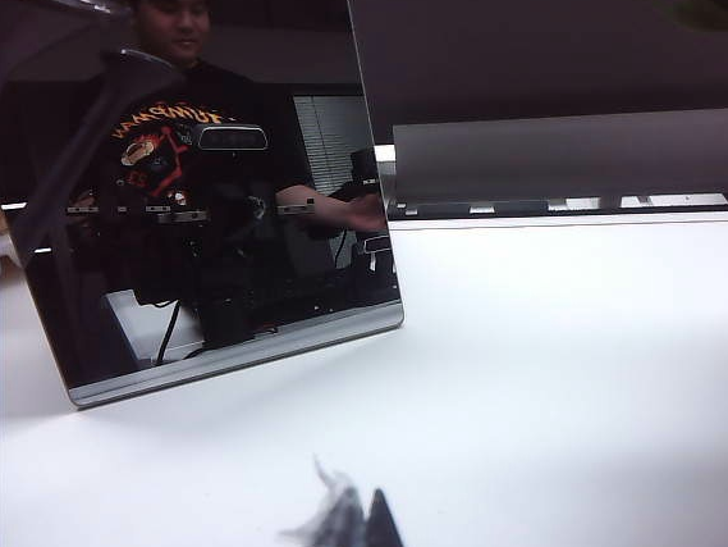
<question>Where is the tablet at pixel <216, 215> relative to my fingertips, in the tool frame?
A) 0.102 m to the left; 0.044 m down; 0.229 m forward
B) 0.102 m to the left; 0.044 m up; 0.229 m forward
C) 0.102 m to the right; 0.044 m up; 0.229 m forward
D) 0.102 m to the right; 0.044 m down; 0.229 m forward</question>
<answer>A</answer>
